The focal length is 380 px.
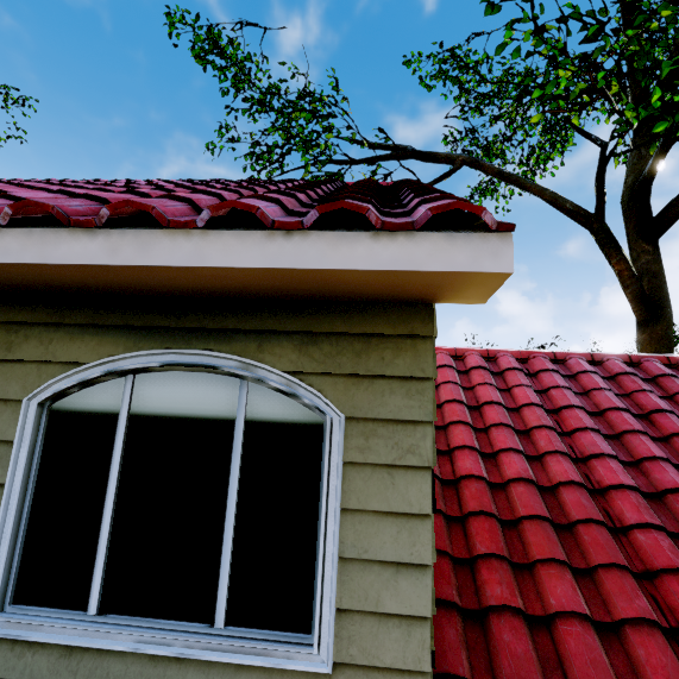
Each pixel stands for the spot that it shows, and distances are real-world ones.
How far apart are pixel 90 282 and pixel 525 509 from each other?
409cm

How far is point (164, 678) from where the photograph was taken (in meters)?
1.97

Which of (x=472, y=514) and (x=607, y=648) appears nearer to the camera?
(x=607, y=648)

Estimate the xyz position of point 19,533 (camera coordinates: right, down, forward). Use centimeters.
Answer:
(-189, 115, 223)

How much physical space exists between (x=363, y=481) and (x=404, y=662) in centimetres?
91

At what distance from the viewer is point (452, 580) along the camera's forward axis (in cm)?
312

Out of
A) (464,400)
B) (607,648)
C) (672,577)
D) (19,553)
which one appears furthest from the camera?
(464,400)

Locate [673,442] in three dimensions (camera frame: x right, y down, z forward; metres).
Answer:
(3.95, 1.22, 4.43)

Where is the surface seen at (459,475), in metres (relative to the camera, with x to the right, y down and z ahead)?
(1.30, 1.46, 4.04)

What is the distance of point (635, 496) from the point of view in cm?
377

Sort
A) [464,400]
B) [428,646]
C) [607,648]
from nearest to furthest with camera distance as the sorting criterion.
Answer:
[428,646] → [607,648] → [464,400]

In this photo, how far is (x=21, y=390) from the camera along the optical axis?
239cm

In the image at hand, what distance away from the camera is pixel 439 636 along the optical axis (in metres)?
2.76

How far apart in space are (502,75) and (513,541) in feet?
61.7

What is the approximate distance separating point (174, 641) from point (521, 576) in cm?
277

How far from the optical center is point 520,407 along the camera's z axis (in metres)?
5.02

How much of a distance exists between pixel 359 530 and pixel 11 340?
8.22 feet

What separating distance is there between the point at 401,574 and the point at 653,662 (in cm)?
223

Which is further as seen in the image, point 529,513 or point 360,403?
point 529,513

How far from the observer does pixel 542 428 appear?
4.60 m

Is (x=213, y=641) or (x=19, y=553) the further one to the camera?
(x=19, y=553)

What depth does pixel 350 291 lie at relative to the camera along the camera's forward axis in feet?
7.23

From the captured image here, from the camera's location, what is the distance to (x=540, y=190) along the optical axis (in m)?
13.0
